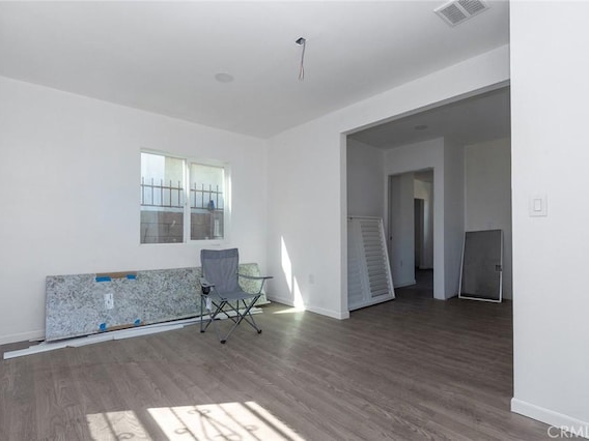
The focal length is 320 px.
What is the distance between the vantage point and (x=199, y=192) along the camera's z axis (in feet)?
15.6

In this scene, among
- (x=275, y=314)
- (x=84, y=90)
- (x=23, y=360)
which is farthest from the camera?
(x=275, y=314)

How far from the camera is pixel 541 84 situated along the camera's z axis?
1867 mm

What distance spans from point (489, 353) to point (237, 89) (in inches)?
144

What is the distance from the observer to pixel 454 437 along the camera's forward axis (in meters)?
1.72

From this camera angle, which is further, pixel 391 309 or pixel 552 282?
pixel 391 309

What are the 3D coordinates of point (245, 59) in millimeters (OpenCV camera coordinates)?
(-446, -1465, 2909)

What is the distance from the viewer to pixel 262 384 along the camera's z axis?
2382 millimetres

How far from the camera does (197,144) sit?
4.68m

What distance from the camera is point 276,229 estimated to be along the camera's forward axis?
5.17 metres

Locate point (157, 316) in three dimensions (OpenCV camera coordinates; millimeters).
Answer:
(-1694, 1183, 3984)

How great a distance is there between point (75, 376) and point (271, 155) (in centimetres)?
388

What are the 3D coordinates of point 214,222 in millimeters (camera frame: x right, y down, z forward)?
(-1223, 23, 4897)

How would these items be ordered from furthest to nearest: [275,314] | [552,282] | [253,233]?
[253,233]
[275,314]
[552,282]

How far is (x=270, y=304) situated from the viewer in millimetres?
4922

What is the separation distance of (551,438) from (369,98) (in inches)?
134

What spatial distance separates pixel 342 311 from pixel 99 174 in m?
3.43

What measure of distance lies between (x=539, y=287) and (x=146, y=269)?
4060 millimetres

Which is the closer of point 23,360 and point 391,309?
point 23,360

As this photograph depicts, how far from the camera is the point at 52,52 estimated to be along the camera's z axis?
283 centimetres

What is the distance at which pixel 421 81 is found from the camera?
10.7ft

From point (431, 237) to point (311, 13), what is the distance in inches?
329

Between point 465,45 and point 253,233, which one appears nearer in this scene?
point 465,45
